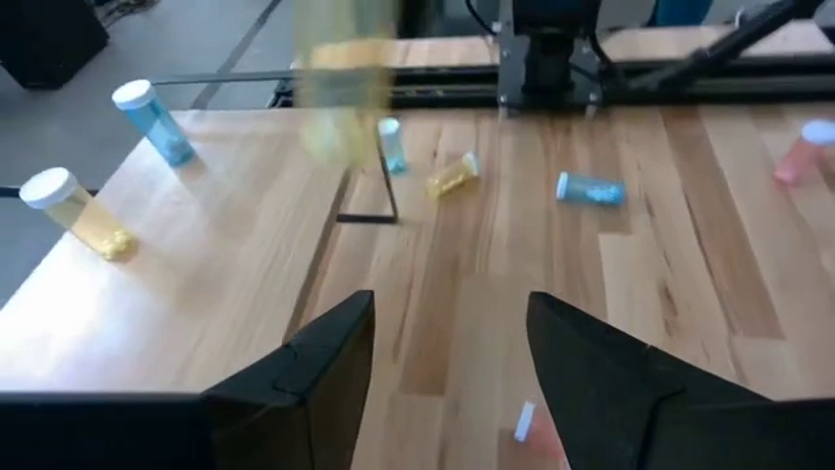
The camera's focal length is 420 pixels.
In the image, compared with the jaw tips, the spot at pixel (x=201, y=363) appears lower.
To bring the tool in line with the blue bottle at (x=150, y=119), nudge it left.
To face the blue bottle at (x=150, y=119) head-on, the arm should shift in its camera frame up.
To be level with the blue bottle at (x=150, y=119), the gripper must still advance 0.217 metres.
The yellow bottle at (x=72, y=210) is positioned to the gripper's left.
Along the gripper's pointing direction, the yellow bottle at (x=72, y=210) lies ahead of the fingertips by 0.140 metres.
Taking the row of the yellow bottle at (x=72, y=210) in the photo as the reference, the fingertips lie below it.
